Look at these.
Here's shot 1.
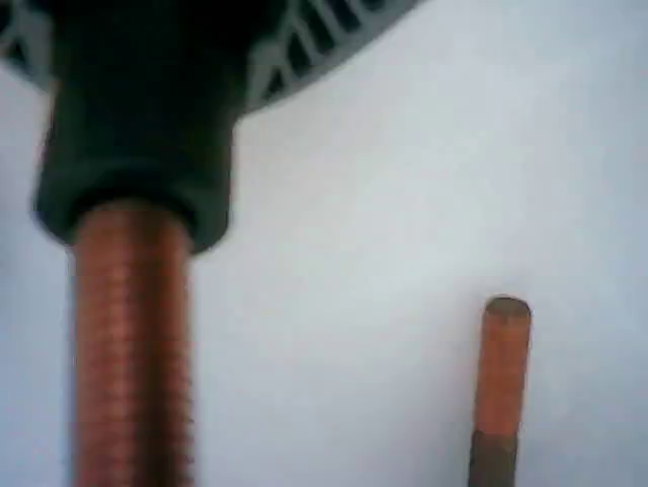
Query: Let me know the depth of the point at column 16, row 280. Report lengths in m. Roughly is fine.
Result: 0.21 metres
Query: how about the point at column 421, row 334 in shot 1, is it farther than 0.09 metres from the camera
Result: yes
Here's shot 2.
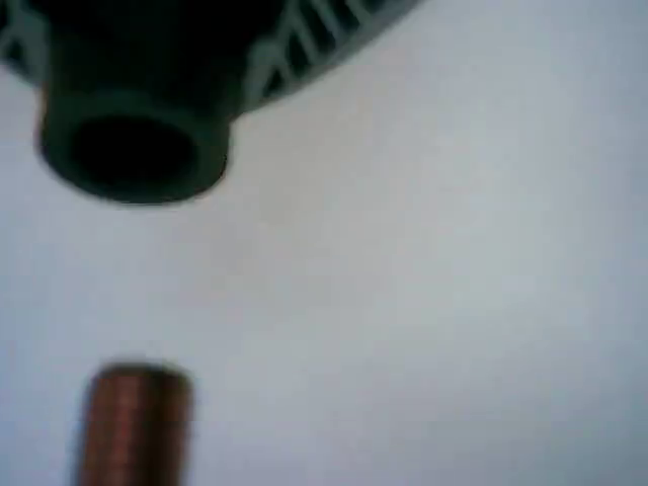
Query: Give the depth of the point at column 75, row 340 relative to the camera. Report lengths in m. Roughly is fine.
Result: 0.20 metres
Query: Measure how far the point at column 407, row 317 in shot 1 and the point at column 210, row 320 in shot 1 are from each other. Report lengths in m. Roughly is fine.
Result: 0.09 metres
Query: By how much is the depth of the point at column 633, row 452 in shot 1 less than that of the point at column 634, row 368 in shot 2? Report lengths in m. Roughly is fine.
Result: 0.04 metres
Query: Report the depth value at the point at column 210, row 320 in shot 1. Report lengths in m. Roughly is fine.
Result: 0.21 metres
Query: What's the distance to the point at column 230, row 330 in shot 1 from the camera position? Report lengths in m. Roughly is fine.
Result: 0.20 metres
